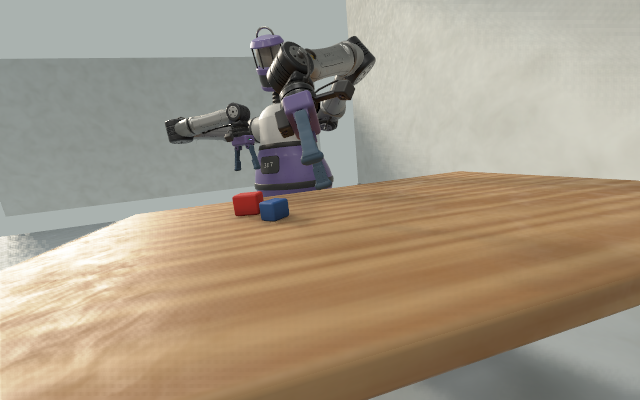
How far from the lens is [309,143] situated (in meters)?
0.316

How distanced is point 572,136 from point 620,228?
76.69 inches

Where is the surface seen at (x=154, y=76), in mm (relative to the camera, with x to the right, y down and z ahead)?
(-5025, -3749, 7008)

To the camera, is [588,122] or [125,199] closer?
[588,122]

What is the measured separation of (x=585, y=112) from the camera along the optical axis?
1503mm

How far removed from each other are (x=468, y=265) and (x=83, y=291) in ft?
1.355

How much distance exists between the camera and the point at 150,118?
715.8cm

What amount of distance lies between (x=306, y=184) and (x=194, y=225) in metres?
0.582

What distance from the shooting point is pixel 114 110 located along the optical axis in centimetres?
691.5

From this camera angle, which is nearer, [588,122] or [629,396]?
[629,396]

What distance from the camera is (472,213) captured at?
391 millimetres

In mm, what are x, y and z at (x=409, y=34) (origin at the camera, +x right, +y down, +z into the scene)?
(1170, -2164, 3018)

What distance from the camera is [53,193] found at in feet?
22.633

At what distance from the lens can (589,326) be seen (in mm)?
1002

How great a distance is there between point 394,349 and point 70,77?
33.574 feet

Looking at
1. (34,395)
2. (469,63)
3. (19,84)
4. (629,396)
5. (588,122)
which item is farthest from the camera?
(19,84)

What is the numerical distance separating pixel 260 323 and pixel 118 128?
941.9 cm

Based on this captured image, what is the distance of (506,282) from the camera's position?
19.7 centimetres

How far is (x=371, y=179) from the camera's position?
4714 mm

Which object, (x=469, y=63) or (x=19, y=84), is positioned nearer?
(x=469, y=63)

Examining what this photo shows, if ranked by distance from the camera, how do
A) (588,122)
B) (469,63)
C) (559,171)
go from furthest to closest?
(469,63)
(559,171)
(588,122)

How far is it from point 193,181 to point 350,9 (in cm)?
658.2

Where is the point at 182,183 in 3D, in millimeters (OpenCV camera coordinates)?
(-4564, -548, 7661)
